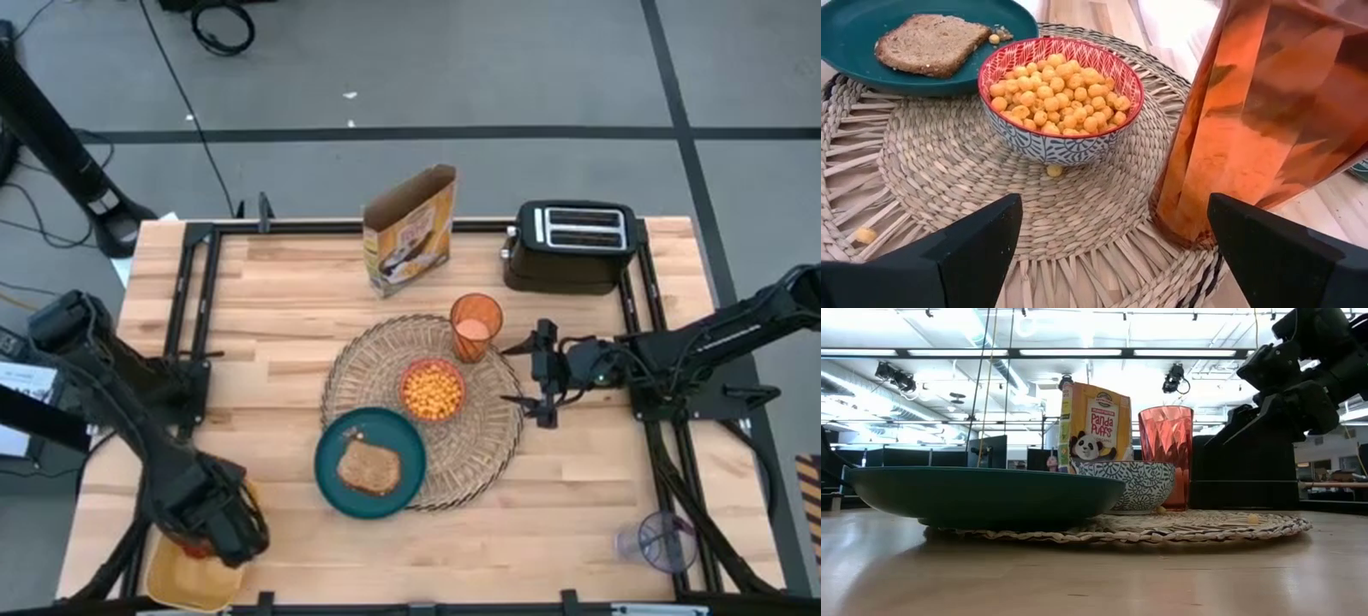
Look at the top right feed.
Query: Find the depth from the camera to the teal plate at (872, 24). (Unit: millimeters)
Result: 279
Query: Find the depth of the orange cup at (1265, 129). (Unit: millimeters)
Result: 115
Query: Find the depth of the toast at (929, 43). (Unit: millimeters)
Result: 275
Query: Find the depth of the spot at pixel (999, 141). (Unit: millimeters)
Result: 233
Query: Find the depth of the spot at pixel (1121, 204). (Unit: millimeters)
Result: 212
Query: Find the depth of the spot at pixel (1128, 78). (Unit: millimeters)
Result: 228
